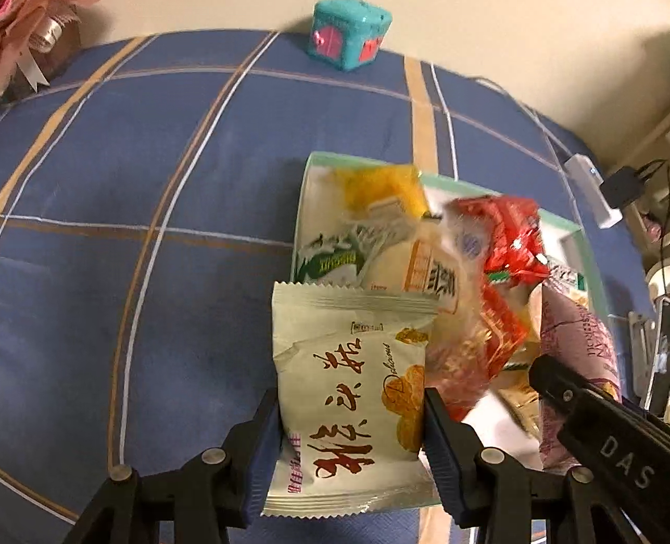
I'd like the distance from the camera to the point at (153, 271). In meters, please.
It's 0.191 m away.

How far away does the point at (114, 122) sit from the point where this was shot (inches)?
I'd estimate 9.7 in.

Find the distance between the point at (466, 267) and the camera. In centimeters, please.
That's 13.8 cm.

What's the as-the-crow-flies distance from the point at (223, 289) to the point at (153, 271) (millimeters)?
Roughly 53 mm.

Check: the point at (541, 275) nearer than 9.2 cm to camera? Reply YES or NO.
NO

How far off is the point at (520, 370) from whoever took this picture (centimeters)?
The camera is 19.7 cm from the point at (520, 370).

